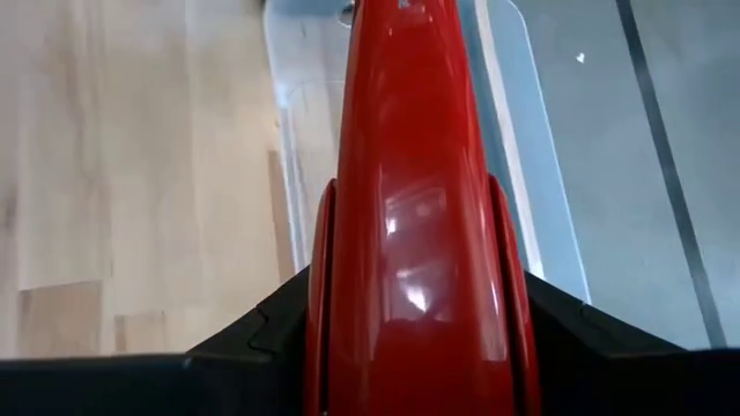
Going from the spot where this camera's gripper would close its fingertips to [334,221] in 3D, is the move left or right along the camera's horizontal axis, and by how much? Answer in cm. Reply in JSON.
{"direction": "left", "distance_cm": 1.9}

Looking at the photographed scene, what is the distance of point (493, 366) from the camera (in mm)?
62

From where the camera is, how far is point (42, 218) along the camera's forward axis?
0.688ft

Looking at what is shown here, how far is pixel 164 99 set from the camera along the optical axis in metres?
0.239

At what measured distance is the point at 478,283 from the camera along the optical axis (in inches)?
2.65

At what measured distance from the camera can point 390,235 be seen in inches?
2.76

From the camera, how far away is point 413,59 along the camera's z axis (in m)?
0.088

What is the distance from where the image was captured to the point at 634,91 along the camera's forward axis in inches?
33.81

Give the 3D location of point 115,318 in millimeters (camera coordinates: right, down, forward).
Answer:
(-148, 62, 208)

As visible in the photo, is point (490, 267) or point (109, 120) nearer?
point (490, 267)

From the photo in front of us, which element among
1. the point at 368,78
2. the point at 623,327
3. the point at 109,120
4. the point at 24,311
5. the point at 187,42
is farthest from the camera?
the point at 187,42

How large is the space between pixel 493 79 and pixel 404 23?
0.172 metres

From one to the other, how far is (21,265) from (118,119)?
0.097m

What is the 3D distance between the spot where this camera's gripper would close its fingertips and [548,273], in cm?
14.4

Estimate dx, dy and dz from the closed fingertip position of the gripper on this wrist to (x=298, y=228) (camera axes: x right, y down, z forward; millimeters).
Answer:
(-61, -5, 133)

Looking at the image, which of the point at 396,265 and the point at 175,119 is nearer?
the point at 396,265

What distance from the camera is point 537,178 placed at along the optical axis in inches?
8.69

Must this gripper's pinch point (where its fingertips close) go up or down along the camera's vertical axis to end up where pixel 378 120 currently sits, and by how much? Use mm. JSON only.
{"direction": "up", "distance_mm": 37}

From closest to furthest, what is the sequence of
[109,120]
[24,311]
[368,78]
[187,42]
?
[368,78], [24,311], [109,120], [187,42]

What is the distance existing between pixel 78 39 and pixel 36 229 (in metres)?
0.121

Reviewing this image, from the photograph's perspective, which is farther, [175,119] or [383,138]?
[175,119]

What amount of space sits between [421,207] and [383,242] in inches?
0.41

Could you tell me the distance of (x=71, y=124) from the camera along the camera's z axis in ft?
0.732

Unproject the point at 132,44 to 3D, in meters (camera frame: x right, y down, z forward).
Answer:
(-0.160, -0.107, 0.240)

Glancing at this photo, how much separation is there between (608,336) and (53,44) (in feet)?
1.044

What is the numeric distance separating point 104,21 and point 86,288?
0.170 metres

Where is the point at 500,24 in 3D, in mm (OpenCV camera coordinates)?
(73, -109, 221)
